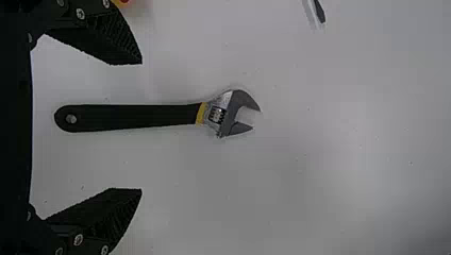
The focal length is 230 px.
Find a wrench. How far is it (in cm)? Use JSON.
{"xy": [85, 118], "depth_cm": 20.8}
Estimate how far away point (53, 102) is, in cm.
20.9
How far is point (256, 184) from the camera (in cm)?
26.4
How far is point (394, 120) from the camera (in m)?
0.296
